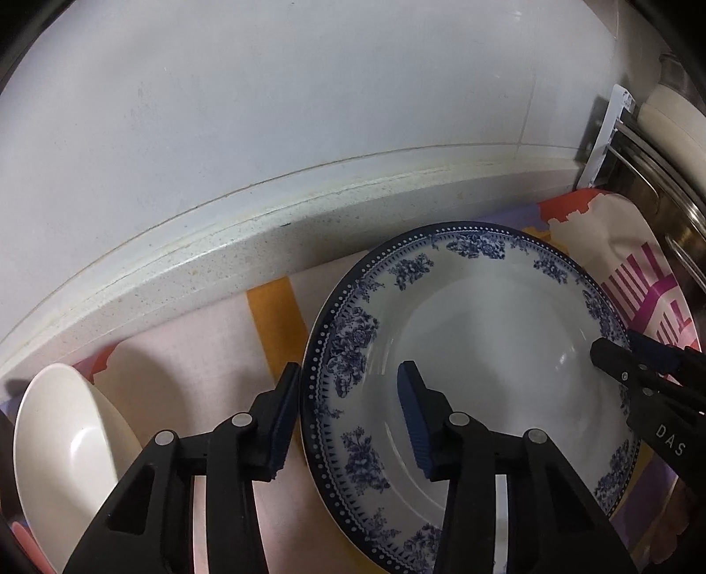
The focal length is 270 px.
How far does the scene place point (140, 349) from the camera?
12.3 centimetres

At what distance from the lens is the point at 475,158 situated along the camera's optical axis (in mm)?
157

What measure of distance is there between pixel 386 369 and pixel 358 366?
14 millimetres

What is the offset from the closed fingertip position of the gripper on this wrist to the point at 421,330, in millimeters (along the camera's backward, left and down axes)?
(-4, -37, -20)

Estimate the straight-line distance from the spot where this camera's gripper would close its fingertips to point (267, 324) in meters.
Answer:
0.047

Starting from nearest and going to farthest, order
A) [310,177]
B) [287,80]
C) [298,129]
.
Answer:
[287,80]
[298,129]
[310,177]

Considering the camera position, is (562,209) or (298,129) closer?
(298,129)

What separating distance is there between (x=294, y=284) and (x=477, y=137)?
15.7cm

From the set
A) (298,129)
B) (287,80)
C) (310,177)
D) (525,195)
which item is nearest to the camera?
(287,80)

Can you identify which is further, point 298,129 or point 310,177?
point 310,177

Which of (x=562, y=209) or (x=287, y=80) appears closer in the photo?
(x=287, y=80)

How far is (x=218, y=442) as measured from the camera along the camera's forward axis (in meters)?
0.065

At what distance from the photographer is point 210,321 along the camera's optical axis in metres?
0.133

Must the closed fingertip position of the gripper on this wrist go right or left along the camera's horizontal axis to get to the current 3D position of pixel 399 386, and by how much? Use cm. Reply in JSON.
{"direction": "right", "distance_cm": 2.1}

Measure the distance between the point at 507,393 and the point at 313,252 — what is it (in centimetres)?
13.0

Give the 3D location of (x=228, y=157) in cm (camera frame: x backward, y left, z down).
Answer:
(-10.3, 5.6, -6.5)

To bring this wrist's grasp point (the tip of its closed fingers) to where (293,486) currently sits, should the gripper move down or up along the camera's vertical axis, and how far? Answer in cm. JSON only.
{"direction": "down", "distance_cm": 4.6}

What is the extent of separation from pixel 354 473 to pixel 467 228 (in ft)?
0.512

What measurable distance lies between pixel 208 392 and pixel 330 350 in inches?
2.59

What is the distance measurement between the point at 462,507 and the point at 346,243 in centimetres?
13.8

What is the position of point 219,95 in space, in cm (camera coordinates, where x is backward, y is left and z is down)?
(-7.8, 5.4, -8.4)

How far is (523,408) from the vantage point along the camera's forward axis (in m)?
0.113

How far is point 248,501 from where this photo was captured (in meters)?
0.049

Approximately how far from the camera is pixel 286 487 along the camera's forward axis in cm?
9.6

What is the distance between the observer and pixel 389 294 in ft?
0.457

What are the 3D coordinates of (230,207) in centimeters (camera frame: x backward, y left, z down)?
(-12.1, 6.0, -4.6)

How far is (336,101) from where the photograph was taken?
10.2 cm
